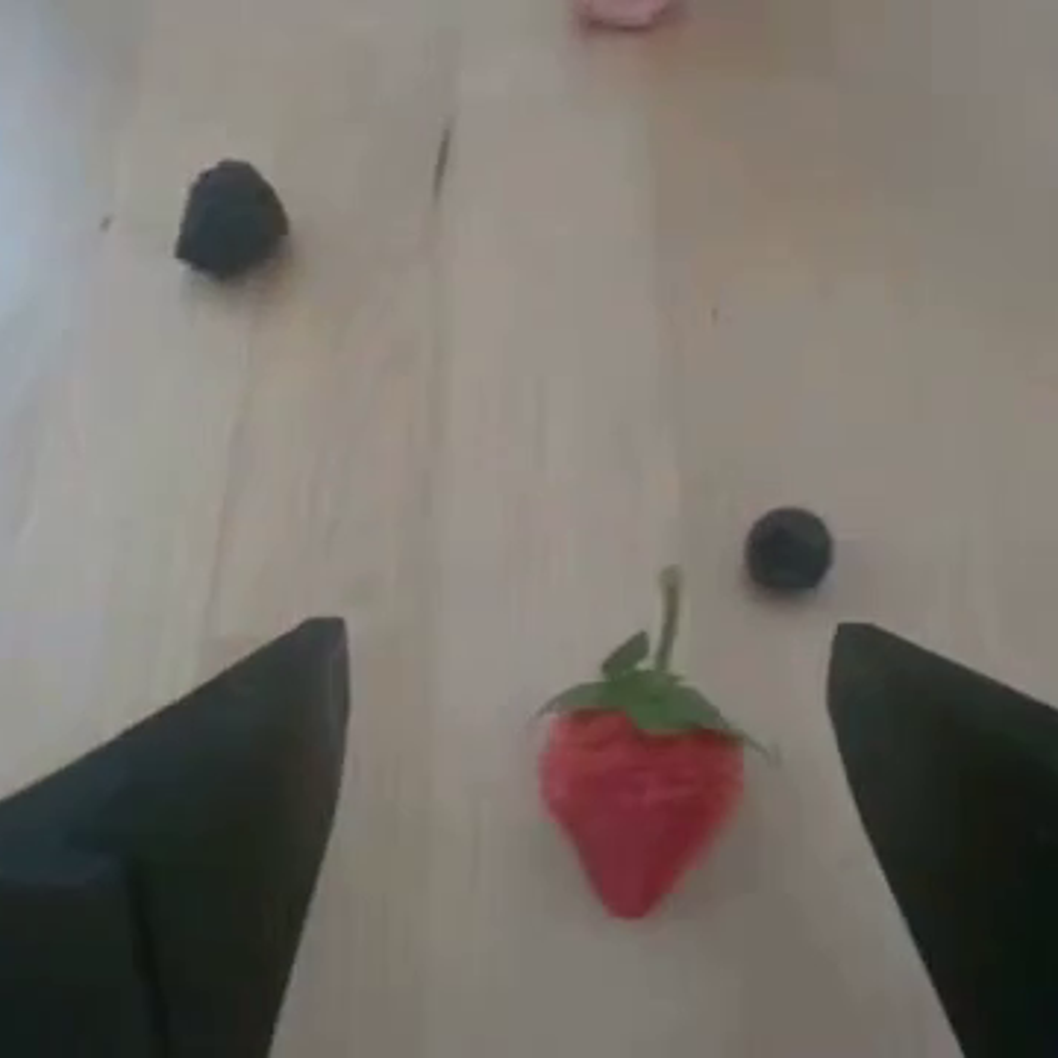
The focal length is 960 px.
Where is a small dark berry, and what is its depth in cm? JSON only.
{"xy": [789, 551], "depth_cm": 16.5}
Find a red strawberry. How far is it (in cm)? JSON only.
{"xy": [642, 800], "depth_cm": 13.4}
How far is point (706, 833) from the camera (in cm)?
13.7
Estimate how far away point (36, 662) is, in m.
0.184
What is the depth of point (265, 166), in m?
0.233
